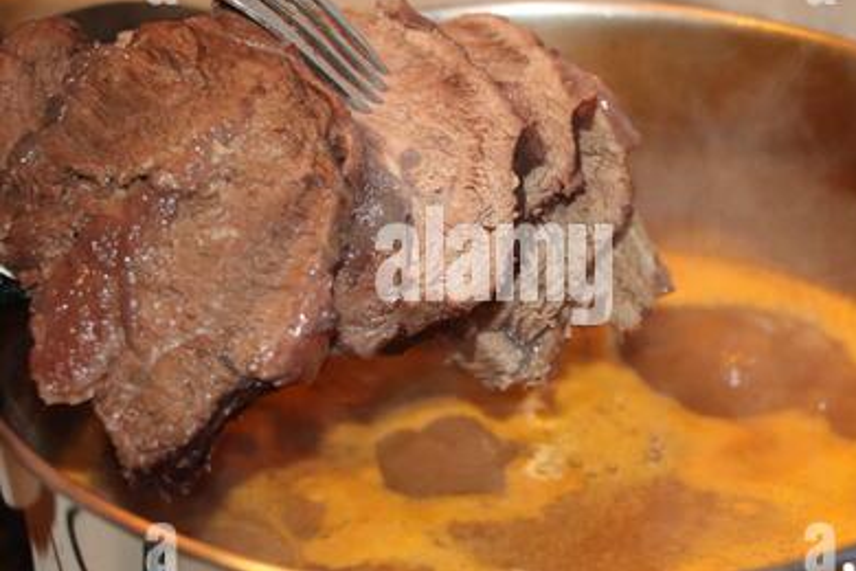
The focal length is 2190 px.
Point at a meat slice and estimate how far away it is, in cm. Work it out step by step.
Pixel: (424, 170)
Edges: (385, 345), (446, 38)
Size in pixels = sqrt((446 - 385)^2 + (345 - 38)^2) = 313 px
Physical size: about 8.4 cm
Distance from the camera = focal length * physical size / size in pixels = 2190 * 8.4 / 313 = 58.8 cm
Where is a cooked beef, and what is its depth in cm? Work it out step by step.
Pixel: (600, 203)
Edges: (538, 383), (591, 75)
Size in pixels = sqrt((591 - 538)^2 + (383 - 75)^2) = 313 px
Physical size: about 9.1 cm
Distance from the camera = focal length * physical size / size in pixels = 2190 * 9.1 / 313 = 63.7 cm
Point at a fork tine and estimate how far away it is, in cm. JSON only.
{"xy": [293, 36], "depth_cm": 61.0}
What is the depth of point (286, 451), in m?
0.69
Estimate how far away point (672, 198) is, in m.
0.80
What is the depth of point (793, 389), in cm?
72.9
